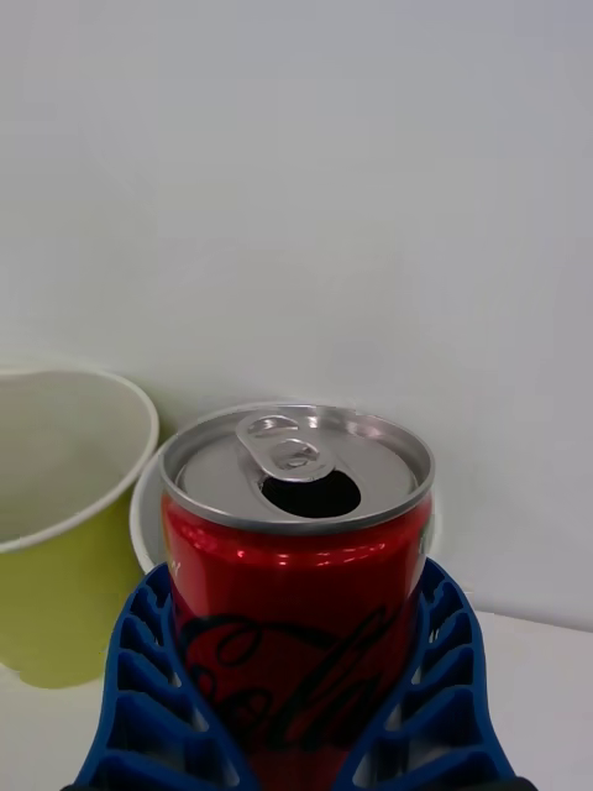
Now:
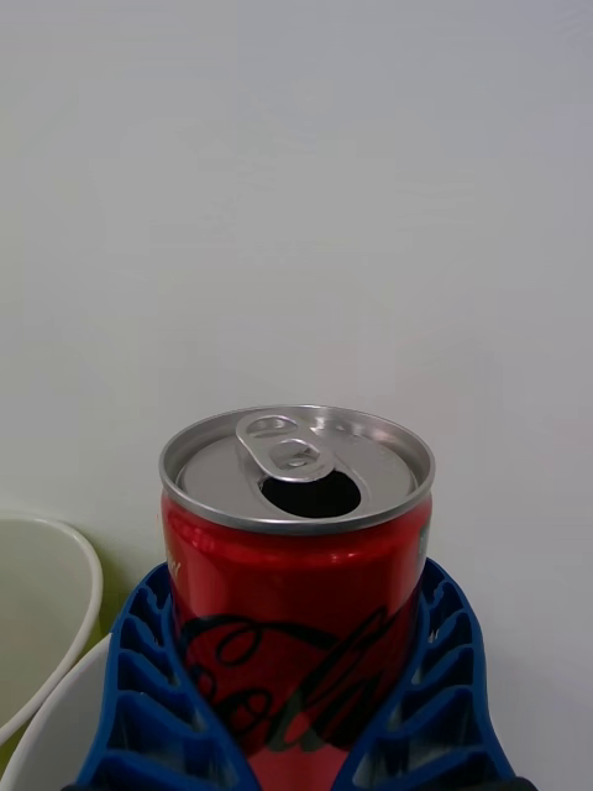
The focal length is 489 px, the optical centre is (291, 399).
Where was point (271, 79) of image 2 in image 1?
[306, 23]
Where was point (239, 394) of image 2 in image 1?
[268, 268]
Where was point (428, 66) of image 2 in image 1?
[421, 26]
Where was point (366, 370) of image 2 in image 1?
[364, 249]
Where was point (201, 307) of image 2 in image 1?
[242, 200]
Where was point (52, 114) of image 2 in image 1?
[120, 31]
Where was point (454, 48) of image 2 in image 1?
[440, 14]
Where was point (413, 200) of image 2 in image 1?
[404, 126]
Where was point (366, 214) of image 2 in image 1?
[370, 134]
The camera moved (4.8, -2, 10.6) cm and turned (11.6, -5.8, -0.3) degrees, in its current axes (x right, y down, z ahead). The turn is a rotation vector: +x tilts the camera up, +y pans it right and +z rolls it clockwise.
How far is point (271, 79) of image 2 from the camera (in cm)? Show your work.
In image 1: (306, 23)
Lens distortion: too large to triangulate
Depth ≈ 20.7 cm
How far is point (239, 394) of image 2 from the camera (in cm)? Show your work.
In image 1: (268, 268)
Lens distortion: small
Without the rotation = (268, 268) rotated by (-11.6, 5.8, 0.3) degrees = (318, 370)
Parallax in x = 318 - 239 = 79 px
Pixels from centre = 318 - 291 = 27 px
Depth = (focal length × move right - pixels from centre × move ahead) / parallax = (489 × 4.8 - 27 × 10.6) / 79 = (2347.2 - 286.2) / 79 = 2061 / 79 = 26.1 cm
